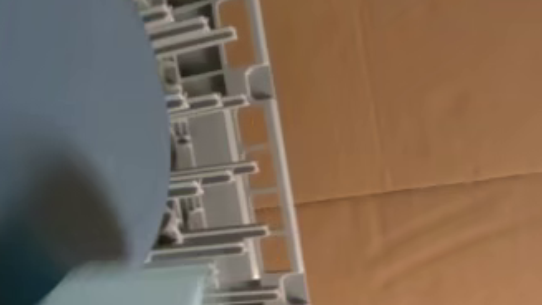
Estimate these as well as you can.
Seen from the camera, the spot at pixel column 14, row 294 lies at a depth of 19.3 cm.
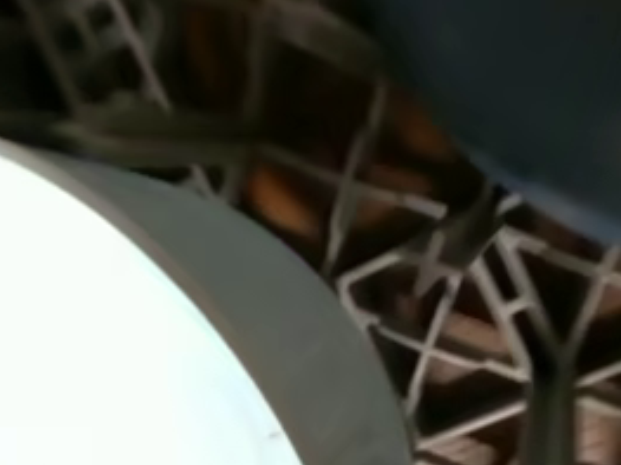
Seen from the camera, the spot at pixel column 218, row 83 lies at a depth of 24.6 cm.
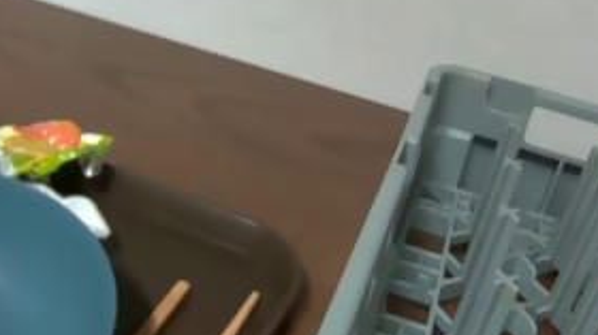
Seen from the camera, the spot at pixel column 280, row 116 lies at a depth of 57.2 cm.
